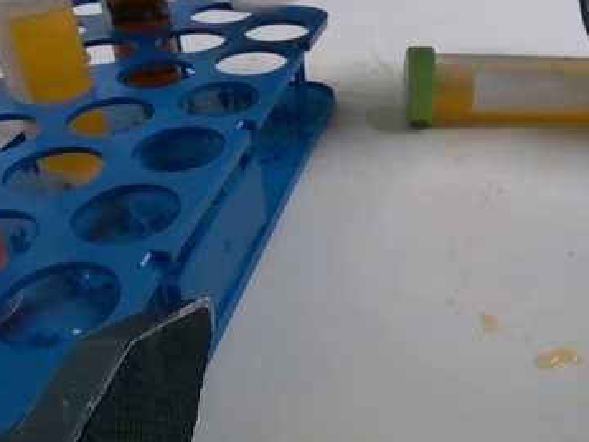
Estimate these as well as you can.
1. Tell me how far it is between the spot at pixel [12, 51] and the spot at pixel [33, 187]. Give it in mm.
Somewhere around 55 millimeters.
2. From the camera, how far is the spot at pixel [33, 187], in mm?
Close to 212 millimeters.
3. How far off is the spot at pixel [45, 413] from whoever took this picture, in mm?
Looks like 67 millimeters.
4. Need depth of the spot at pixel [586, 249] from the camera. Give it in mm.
224 millimeters.
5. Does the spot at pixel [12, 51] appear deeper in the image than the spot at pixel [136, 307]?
yes
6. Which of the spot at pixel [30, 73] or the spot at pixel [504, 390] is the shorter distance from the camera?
I'd say the spot at pixel [504, 390].
